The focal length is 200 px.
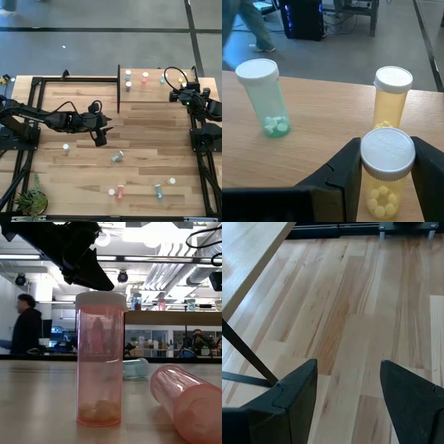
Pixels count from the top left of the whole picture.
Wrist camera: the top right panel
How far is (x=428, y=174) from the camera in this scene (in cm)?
7.2

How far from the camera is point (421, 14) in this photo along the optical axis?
3.477m

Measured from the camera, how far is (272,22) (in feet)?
10.363

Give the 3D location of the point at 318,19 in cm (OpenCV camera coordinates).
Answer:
(-17.5, -112.9, 252.3)

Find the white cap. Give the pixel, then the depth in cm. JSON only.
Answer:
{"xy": [387, 156], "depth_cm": 8.9}

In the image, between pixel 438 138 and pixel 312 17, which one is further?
pixel 312 17

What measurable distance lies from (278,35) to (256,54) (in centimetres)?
54.2

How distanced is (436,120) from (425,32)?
328.2 cm

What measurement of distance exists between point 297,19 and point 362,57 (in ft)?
3.133

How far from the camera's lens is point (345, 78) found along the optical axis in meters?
2.036

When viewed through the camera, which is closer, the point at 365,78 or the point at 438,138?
the point at 438,138

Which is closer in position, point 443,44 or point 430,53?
point 430,53

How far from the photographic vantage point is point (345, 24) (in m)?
3.090

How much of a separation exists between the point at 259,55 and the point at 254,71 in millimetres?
2464

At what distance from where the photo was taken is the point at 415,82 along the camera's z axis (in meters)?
1.944

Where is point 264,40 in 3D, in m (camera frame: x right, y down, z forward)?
(-0.778, -0.818, 2.477)

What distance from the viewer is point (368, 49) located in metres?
2.492

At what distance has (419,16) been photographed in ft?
11.228
